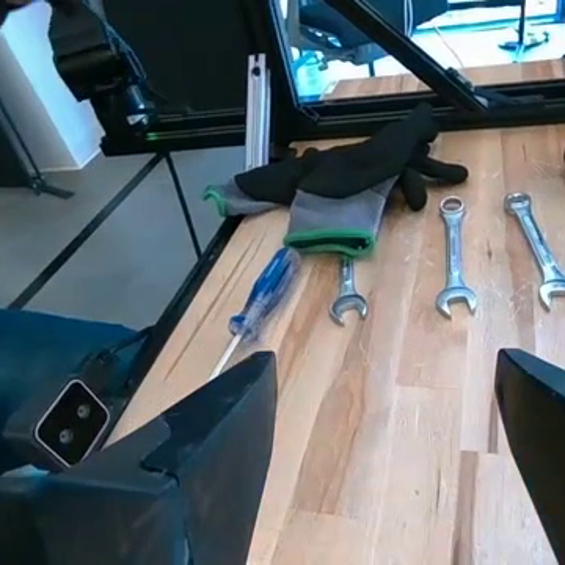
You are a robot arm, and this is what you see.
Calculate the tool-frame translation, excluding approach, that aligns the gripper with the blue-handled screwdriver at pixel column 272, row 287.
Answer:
2.6 inches to the left, then 3.4 inches down.
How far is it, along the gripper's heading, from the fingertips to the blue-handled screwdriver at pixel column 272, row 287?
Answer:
10.9 inches.
